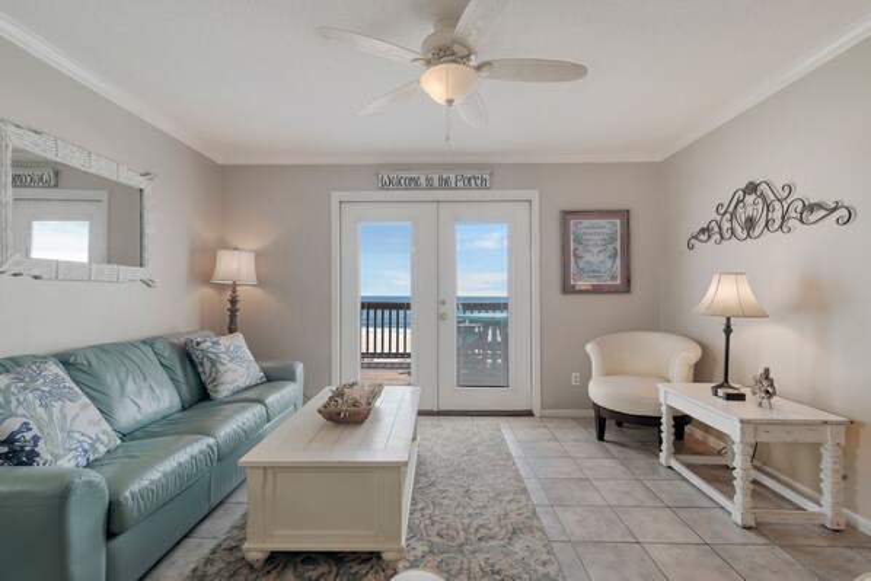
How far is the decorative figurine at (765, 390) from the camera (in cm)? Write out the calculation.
Opposite edges: (762, 368), (772, 408)
Actual size: about 21.2 cm
Size in pixels = sqrt((772 - 762)^2 + (408 - 368)^2) = 41 px
Focal length: about 410 px
Distance = focal length * actual size / size in pixels = 410 * 21.2 / 41 = 212.0 cm
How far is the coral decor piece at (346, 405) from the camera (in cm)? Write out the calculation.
Opposite edges: (318, 412), (382, 385)
Actual size: about 35.5 cm
Size in pixels = sqrt((382 - 318)^2 + (412 - 385)^2) = 69 px
Distance = focal length * actual size / size in pixels = 410 * 35.5 / 69 = 210.9 cm
